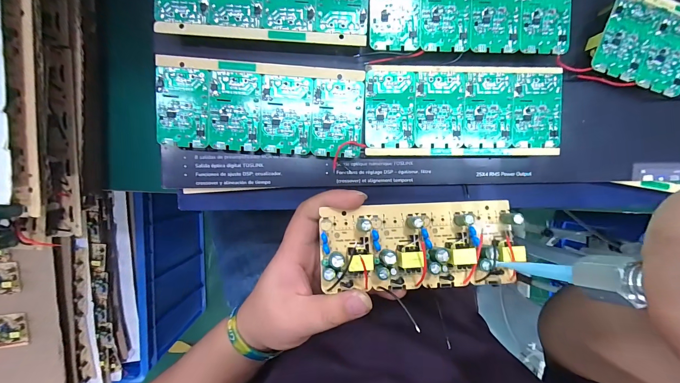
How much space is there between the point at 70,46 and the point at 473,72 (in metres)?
0.289

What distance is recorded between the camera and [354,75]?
192 mm

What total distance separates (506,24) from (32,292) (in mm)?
767

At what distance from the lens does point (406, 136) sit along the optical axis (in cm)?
19.7

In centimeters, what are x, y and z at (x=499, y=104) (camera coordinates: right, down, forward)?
(11.1, -6.1, 19.9)

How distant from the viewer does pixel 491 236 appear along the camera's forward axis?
20.3cm

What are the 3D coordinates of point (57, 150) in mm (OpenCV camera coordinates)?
(-199, -29, 201)

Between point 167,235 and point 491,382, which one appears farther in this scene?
point 167,235

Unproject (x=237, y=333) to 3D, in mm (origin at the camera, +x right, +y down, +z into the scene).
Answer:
(-81, 111, 225)

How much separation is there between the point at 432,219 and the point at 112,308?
0.708 metres

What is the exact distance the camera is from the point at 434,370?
0.725 feet

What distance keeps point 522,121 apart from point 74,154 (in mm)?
322

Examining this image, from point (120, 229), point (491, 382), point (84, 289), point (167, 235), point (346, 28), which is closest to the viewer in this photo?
point (346, 28)

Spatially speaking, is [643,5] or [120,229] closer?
[643,5]

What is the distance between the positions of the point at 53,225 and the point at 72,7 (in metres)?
0.158

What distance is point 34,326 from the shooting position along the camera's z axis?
1.705 ft

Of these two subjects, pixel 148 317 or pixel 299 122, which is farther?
pixel 148 317

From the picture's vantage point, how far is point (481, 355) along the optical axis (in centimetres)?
24.0

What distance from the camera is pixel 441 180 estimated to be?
0.715 feet

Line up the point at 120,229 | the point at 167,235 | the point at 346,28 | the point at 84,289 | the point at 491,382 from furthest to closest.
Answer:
1. the point at 167,235
2. the point at 120,229
3. the point at 84,289
4. the point at 491,382
5. the point at 346,28

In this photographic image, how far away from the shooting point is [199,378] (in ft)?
0.784

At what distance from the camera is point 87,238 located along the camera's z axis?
0.546 m

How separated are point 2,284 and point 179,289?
1.143 ft
